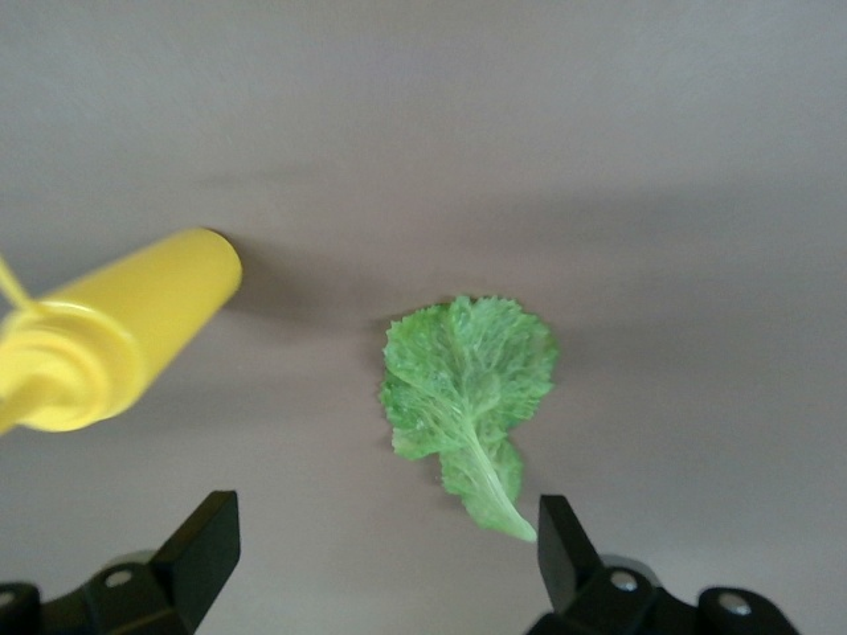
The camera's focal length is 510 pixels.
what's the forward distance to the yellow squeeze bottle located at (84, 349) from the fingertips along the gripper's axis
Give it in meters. Projected onto the approach axis, the distance from the fingertips to the yellow squeeze bottle located at (84, 349) comes to 0.005 m.
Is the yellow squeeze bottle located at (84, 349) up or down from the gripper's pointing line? In the gripper frame, the vertical direction toward the yellow squeeze bottle located at (84, 349) is up.
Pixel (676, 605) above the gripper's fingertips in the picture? No.
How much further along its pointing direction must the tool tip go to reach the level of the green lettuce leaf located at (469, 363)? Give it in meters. Only counting the approach direction, the green lettuce leaf located at (469, 363) is forward of the fingertip plane by 0.155 m.
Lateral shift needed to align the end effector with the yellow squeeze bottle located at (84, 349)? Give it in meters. Seen from the wrist camera, the yellow squeeze bottle located at (84, 349) is offset from the fingertips by 0.099 m left.
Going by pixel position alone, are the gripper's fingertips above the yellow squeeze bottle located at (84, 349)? No.
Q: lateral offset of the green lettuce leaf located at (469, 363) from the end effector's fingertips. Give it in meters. Compared with the fingertips, the green lettuce leaf located at (469, 363) sits off to the side by 0.038 m right.
